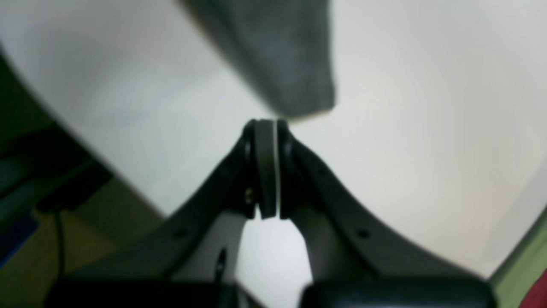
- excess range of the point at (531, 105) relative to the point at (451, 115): 1.3 in
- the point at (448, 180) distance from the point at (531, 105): 4.8 in
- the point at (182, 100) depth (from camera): 5.6 in
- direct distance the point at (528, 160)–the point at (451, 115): 5.9 in
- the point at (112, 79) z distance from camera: 5.1 in
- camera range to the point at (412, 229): 8.8 in
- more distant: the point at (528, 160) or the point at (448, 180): the point at (528, 160)
